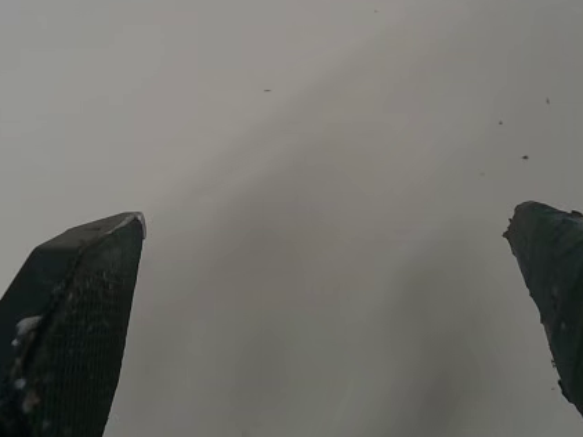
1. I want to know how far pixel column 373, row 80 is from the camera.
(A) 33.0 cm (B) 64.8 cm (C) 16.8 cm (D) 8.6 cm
(C) 16.8 cm
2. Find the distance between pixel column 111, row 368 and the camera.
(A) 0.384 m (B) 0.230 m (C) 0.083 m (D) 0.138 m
(C) 0.083 m
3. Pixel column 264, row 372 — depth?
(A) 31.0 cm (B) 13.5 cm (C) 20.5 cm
(B) 13.5 cm
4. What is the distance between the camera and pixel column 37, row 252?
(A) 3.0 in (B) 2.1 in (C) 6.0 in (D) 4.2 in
(A) 3.0 in
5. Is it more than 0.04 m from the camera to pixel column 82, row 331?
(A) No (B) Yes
(B) Yes
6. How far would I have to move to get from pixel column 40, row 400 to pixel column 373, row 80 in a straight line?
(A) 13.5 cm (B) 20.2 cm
(A) 13.5 cm
